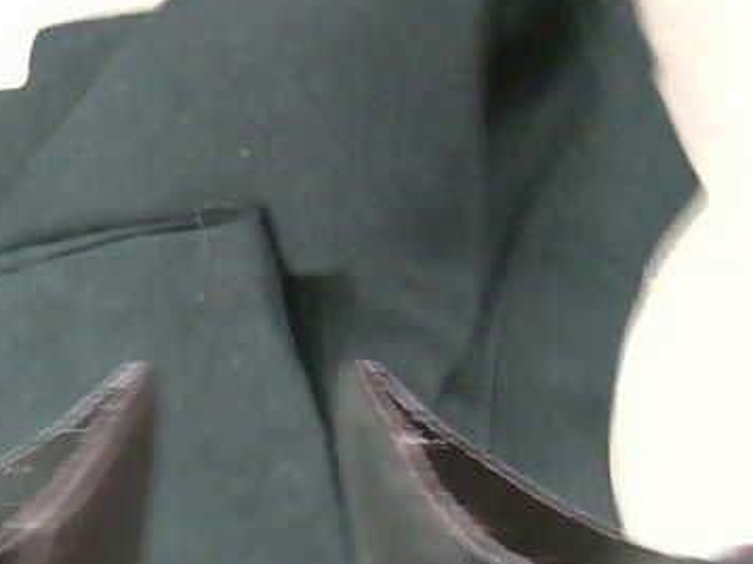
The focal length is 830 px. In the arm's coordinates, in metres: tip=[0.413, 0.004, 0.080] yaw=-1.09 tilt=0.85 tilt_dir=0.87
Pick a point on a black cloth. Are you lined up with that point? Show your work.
Black cloth: at (390, 148)
Spot straight below the gripper: (342, 329)
Error right in the picture ≈ 0.018 m
Error up in the picture ≈ 0.041 m
Picture right, in the arm's axes = (cos(yaw), sin(yaw)) = (cos(-1.09), sin(-1.09)) = (0.462, -0.887)
Picture up, in the arm's axes = (-sin(yaw), cos(yaw)) = (0.887, 0.462)
Move = error right * picture right + error up * picture up = 0.018 * (0.462, -0.887) + 0.041 * (0.887, 0.462) = (0.045, 0.003) m
Target = tip + move = (0.413, 0.004) + (0.045, 0.003) = (0.458, 0.007) m
Distance to move = sqrt(0.045^2 + 0.003^2) = 0.045 m
Lined up (within 0.02 m)? 0.045 >= 0.02, so no
